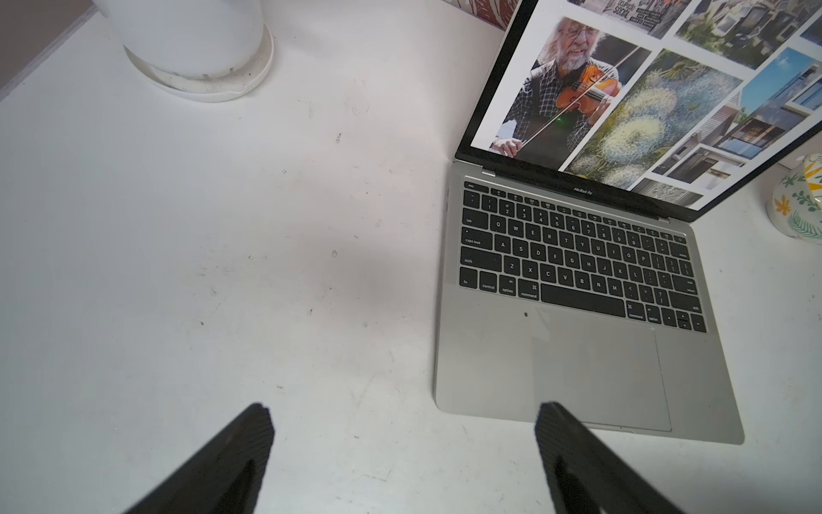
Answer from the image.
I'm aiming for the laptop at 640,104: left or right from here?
right
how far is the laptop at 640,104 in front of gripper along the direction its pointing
8.2in
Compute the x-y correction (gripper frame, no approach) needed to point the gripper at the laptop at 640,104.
right 7.8in / up 3.2in
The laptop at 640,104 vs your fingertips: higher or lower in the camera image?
higher
